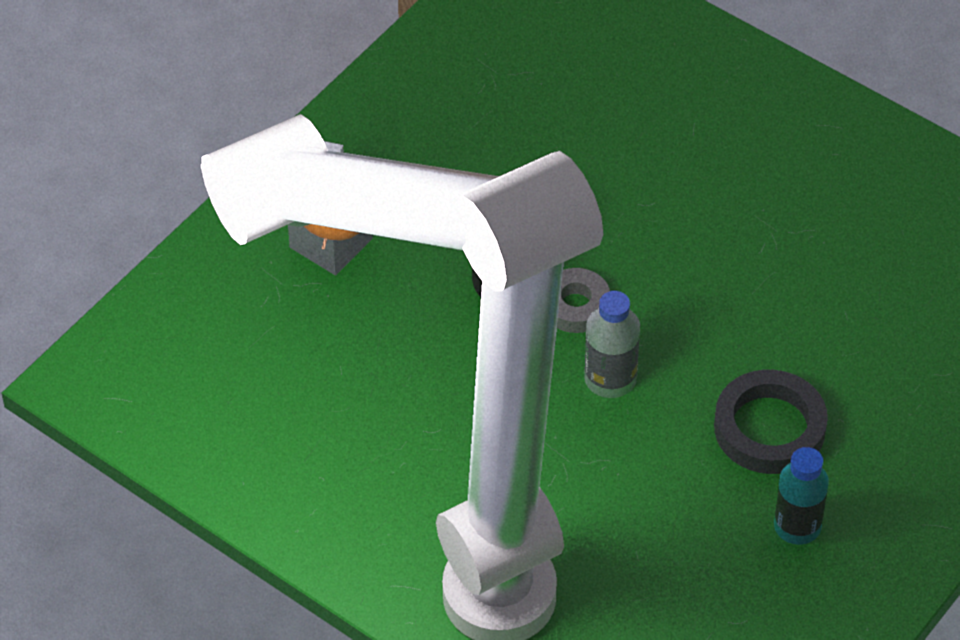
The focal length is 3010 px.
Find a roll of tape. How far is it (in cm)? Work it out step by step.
Location: (768, 388)
Opposite edges: (714, 422), (826, 422)
Apparent size = 826 - 714 = 112 px
Actual size: about 11.2 cm
Distance from the camera = focal length * actual size / apparent size = 3010 * 11.2 / 112 = 301.0 cm
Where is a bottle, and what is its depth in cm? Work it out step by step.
Location: (801, 497)
Opposite edges: (778, 492), (825, 499)
Apparent size = sqrt((825 - 778)^2 + (499 - 492)^2) = 48 px
Actual size: about 4.5 cm
Distance from the camera = focal length * actual size / apparent size = 3010 * 4.5 / 48 = 282.2 cm
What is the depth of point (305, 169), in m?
2.518
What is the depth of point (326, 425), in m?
3.037
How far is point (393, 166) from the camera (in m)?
2.471
